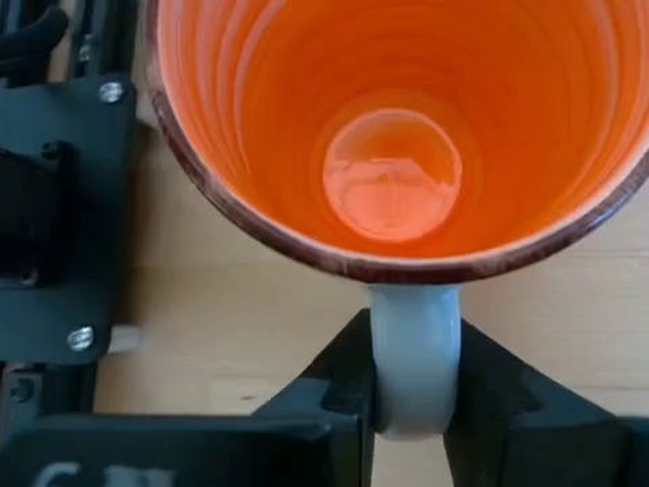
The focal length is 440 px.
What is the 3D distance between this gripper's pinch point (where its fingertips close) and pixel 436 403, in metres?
0.03

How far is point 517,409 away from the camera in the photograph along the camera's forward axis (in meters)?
0.06

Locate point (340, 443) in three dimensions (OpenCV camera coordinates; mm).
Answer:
(2, 19, 42)

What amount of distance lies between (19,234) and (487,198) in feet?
0.55

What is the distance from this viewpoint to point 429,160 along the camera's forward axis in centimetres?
14.0

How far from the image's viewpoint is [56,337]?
19.2cm

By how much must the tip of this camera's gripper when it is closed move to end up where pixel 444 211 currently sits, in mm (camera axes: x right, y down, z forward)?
(19, -30, 29)

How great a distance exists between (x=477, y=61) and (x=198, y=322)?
0.16m

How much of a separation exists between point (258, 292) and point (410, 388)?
0.12 m

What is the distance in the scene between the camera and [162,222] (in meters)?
0.22

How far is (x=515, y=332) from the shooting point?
155 mm

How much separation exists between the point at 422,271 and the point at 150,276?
183mm

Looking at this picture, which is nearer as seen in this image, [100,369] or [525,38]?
[525,38]

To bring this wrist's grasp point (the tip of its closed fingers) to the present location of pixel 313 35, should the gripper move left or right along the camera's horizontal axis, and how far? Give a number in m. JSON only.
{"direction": "left", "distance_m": 0.022}

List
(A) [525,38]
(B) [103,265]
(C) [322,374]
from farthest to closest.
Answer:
(B) [103,265], (A) [525,38], (C) [322,374]

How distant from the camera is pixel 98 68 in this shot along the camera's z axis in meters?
0.22

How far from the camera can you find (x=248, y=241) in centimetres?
20.1

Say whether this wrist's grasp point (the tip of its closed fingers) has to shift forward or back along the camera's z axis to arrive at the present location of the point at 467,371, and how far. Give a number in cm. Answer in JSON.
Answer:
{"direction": "back", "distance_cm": 3.5}

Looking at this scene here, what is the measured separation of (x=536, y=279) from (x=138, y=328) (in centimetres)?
17.6

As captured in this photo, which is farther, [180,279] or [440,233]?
[180,279]

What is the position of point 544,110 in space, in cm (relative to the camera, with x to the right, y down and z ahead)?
(5.4, -3.3, 10.3)

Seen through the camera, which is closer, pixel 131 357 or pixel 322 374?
pixel 322 374

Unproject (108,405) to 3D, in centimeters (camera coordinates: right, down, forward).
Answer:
(-10.0, 7.5, 21.0)

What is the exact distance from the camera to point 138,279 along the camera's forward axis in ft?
0.71

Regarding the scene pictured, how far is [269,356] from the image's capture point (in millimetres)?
187

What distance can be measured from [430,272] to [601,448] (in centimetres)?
2.9

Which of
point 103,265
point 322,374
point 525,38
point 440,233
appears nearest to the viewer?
point 322,374
